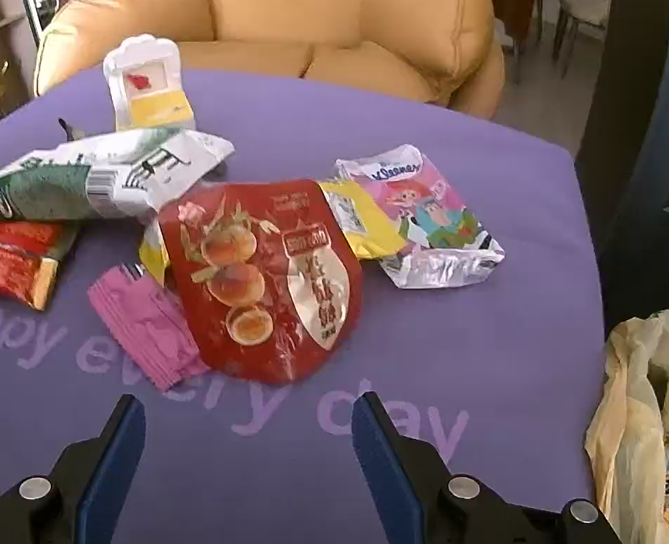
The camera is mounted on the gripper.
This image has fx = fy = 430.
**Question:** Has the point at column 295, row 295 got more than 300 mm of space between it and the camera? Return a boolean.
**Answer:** False

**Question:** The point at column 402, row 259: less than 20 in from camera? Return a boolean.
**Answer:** True

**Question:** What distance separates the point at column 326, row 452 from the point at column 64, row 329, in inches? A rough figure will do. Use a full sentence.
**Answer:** The point at column 326, row 452 and the point at column 64, row 329 are 5 in apart.

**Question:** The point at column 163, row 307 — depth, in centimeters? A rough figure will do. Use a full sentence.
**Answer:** The depth of the point at column 163, row 307 is 16 cm.

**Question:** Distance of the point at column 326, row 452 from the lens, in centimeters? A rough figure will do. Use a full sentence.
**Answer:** In camera coordinates, the point at column 326, row 452 has a depth of 15 cm.

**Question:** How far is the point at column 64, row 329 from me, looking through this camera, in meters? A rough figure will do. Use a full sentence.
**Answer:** Relative to the camera, the point at column 64, row 329 sits at a depth of 0.17 m.

